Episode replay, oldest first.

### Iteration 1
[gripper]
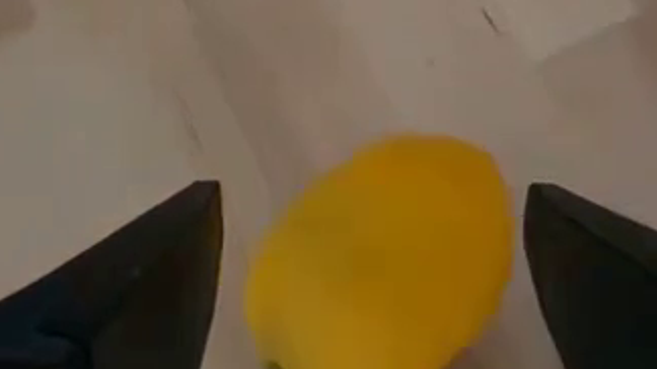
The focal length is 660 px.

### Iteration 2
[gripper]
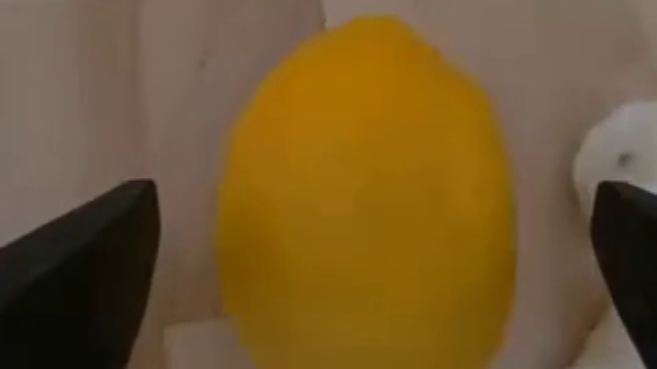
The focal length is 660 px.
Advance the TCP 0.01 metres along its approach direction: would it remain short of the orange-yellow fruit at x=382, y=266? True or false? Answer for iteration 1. True
